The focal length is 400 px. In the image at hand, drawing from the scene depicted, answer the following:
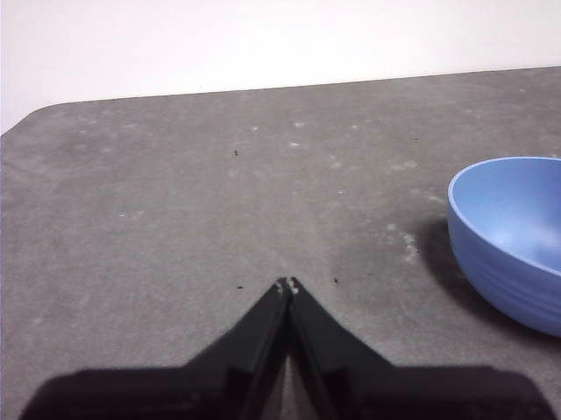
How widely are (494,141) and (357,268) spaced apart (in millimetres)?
318

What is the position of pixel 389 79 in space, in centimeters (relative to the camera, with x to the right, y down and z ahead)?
(20.1, -25.9, 78.4)

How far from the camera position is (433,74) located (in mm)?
796

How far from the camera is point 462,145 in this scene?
0.510m

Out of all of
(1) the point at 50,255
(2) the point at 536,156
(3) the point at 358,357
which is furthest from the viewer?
(2) the point at 536,156

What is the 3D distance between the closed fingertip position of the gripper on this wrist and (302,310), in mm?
28

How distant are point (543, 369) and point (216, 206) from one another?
0.299 metres

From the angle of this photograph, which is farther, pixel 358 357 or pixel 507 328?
pixel 507 328

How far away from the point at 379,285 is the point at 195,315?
5.46 inches

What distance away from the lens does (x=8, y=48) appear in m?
0.678

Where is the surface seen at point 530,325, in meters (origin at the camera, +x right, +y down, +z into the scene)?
(0.145, 0.069, 0.238)

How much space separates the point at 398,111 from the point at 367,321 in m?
0.441

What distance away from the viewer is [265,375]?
87 millimetres

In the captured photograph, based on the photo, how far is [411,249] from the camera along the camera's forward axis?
33.8 cm

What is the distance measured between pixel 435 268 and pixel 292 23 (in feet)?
1.848

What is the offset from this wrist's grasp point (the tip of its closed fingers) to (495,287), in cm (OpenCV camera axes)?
(12.4, 1.9, 10.5)

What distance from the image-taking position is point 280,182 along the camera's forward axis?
1.470 ft

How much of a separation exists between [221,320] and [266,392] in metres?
0.199

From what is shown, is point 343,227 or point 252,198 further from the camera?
point 252,198

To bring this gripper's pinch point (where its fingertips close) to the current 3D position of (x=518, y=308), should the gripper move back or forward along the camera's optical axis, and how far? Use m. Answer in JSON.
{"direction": "forward", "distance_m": 0.100}

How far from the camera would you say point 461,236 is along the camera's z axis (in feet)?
0.820

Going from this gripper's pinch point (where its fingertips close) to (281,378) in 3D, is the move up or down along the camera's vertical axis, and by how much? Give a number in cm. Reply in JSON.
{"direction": "down", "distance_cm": 2.2}

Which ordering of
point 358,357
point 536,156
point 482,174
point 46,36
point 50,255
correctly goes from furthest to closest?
point 46,36
point 536,156
point 50,255
point 482,174
point 358,357

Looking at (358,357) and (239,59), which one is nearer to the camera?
(358,357)

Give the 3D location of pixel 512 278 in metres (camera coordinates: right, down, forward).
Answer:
(0.125, 0.038, 0.222)

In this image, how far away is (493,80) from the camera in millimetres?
747

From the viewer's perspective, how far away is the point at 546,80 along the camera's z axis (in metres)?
0.731
